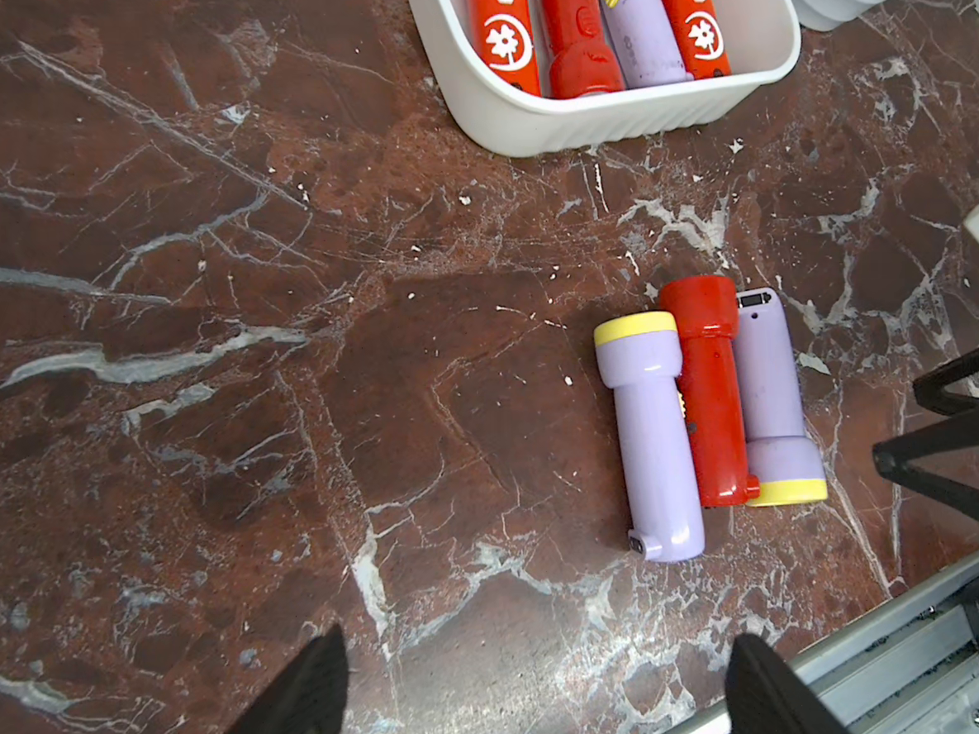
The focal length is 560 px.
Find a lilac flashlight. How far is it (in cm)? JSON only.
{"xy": [634, 342], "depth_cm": 29.2}
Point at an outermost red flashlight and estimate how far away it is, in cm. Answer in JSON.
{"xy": [700, 301], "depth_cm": 31.4}
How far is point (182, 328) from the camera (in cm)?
25.4
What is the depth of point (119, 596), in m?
0.223
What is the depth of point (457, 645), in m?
0.263
